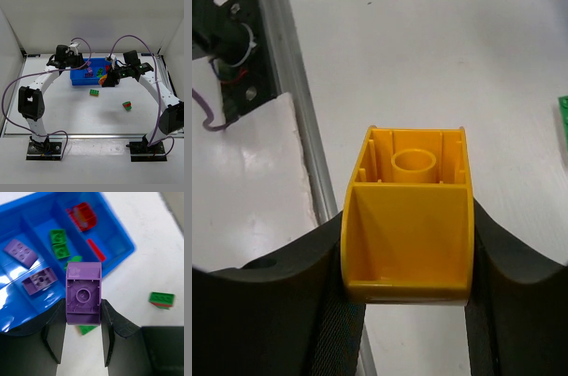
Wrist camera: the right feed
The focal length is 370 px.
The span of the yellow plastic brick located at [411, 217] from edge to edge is 3.4 cm.
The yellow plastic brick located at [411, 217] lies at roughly 9.7 cm from the camera.
